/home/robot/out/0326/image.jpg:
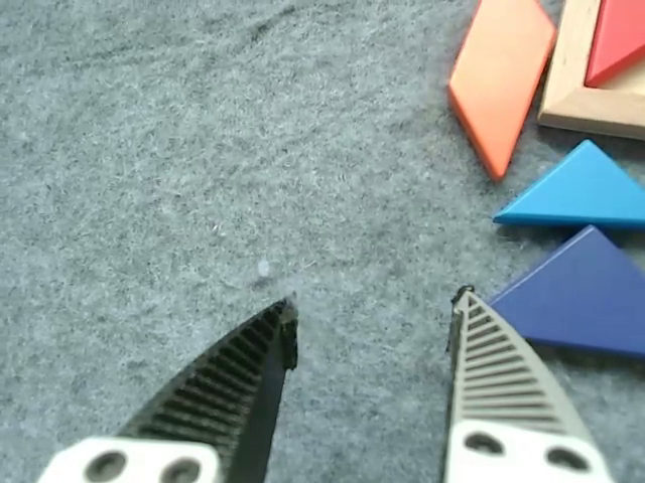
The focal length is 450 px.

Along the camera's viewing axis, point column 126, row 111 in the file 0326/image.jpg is 18.7cm out.
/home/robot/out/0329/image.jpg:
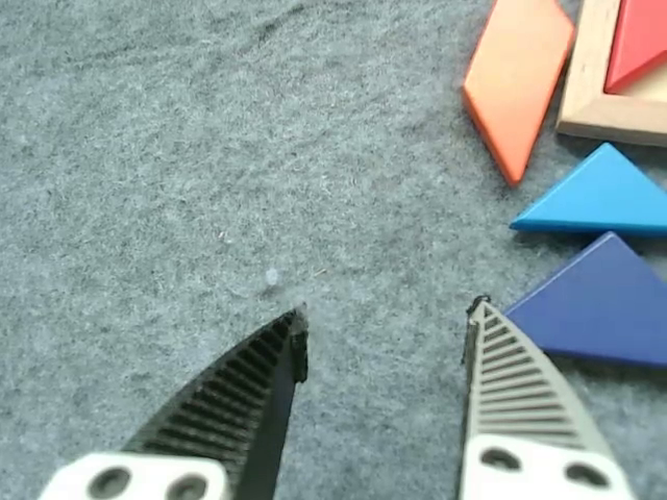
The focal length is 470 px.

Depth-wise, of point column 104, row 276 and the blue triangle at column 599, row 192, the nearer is the blue triangle at column 599, row 192.
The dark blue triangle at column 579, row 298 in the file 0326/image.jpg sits 12.3cm from the camera.
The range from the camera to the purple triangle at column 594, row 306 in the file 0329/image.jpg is 12.3cm.
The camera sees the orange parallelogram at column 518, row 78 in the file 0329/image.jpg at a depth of 13.9cm.
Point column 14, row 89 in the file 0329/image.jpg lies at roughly 20.5cm from the camera.
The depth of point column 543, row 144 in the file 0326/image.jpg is 14.2cm.
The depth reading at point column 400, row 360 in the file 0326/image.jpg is 14.2cm.
